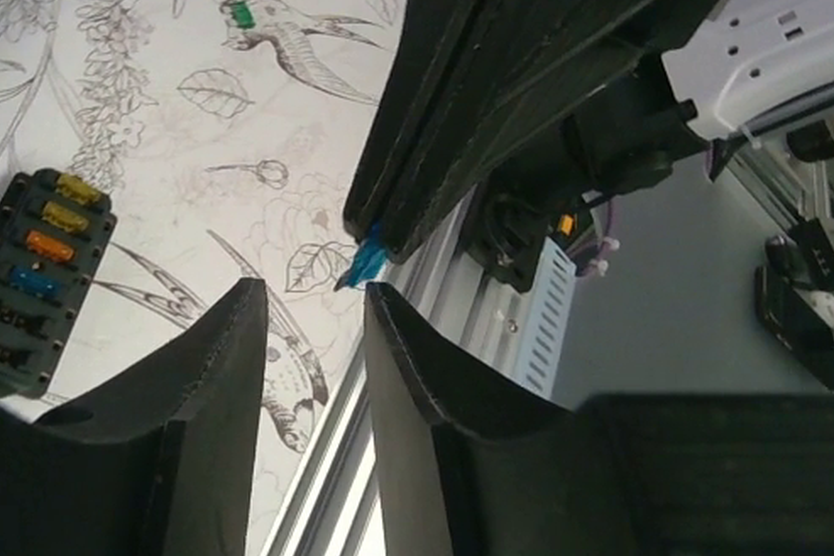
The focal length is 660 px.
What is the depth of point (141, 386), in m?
0.086
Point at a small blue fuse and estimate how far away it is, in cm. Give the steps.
Position in the image: (26, 279)
Edges: (8, 273), (57, 293)
Size in the image = √((57 − 8)² + (293 − 273)²) = 53 px
Physical size ≈ 2.1 cm
Distance from the camera = focal length × physical size ÷ size in the image = 660 × 2.1 ÷ 53 = 26.2 cm
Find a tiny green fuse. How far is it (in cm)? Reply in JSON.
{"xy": [241, 12], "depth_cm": 43.6}
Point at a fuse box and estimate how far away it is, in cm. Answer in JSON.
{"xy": [4, 325], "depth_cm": 26.8}
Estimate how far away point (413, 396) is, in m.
0.082
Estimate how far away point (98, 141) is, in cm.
34.9
